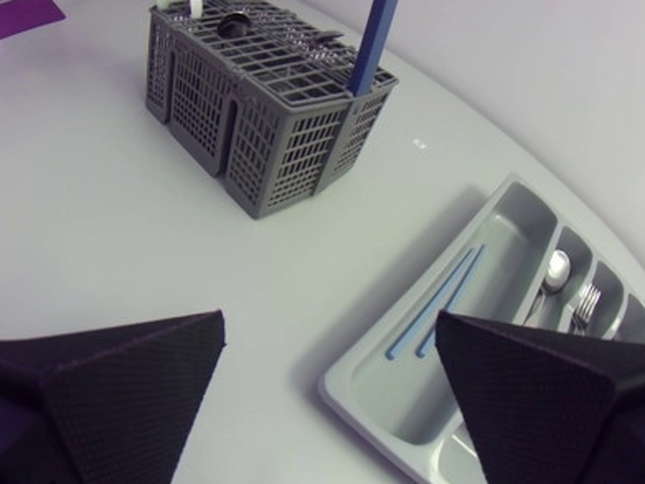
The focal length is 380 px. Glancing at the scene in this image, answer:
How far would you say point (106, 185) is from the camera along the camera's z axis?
0.971 ft

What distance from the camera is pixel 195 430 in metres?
0.205

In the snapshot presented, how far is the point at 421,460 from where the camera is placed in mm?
202

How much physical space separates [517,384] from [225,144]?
0.298 m

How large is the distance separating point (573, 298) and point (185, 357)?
408mm

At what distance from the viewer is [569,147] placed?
57.8 cm

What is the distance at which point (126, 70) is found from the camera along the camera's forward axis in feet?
1.352

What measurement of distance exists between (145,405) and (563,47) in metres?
0.733

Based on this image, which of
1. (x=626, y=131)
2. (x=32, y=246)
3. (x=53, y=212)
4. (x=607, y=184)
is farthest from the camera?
(x=607, y=184)

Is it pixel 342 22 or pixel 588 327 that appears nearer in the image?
pixel 588 327

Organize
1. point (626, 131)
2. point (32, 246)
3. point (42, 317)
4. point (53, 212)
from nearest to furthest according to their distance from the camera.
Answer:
point (42, 317) < point (32, 246) < point (53, 212) < point (626, 131)

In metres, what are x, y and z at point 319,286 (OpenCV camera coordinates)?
(-0.003, 0.036, 0.304)

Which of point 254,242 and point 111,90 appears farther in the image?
point 111,90

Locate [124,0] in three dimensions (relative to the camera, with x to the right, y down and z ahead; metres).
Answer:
(-0.404, -0.476, 0.561)

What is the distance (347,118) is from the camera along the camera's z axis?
11.32 inches

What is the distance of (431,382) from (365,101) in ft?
0.763

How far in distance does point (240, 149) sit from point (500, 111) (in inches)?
22.33

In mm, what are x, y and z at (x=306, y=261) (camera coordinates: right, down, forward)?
(-14, 17, 315)

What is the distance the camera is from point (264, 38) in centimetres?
29.8

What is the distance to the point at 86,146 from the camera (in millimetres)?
315

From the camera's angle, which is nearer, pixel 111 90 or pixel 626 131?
pixel 111 90

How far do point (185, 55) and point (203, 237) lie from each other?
16.2 cm

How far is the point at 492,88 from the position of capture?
630 millimetres
